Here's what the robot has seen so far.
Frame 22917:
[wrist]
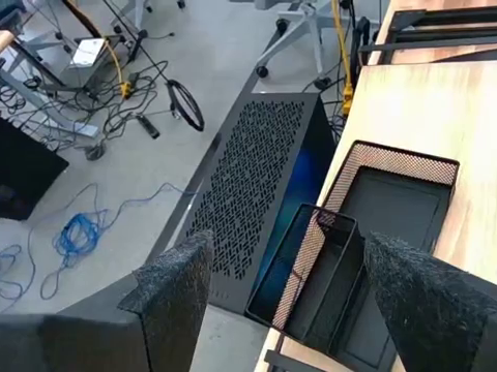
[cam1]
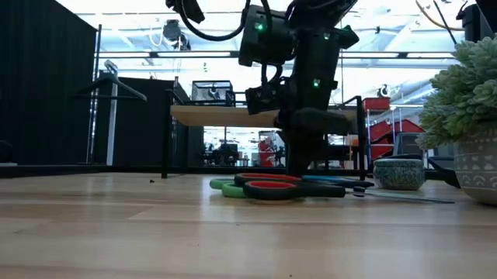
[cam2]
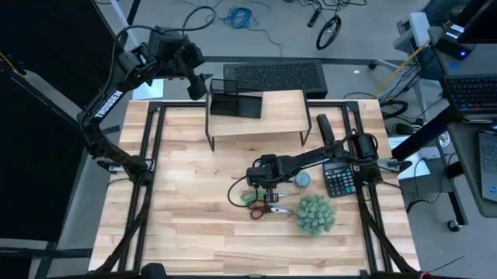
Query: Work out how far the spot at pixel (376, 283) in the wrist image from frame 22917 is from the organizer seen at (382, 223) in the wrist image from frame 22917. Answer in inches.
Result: 10.9 inches
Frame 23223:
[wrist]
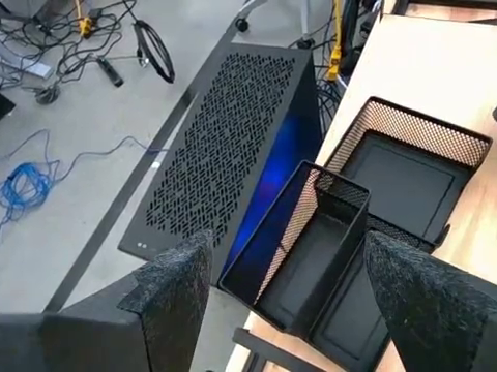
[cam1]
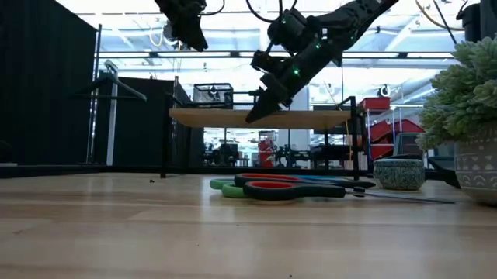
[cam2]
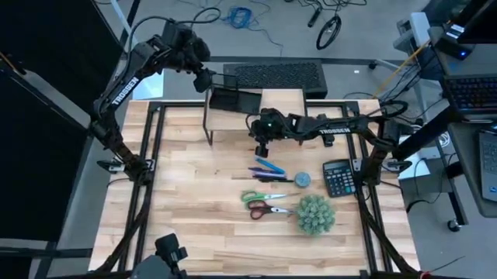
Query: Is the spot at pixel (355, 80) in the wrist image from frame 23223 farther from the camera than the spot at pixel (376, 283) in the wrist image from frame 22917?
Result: yep
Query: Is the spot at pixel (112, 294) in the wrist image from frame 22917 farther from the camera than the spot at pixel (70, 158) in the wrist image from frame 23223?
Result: nope
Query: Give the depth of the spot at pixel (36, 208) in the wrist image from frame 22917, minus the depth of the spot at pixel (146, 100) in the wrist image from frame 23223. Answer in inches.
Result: 15.2 inches
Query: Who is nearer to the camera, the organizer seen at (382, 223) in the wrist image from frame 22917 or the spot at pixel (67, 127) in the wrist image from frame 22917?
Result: the organizer seen at (382, 223) in the wrist image from frame 22917
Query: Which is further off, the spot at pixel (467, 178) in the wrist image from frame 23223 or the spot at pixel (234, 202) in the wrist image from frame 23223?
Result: the spot at pixel (234, 202) in the wrist image from frame 23223
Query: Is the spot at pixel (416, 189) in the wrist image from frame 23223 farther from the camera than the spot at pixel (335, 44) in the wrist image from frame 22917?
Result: nope
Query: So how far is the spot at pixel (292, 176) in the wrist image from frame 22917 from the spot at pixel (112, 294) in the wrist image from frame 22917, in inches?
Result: 29.4 inches
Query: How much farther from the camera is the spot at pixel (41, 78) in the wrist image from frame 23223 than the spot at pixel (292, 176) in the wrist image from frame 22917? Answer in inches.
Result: 45.3 inches
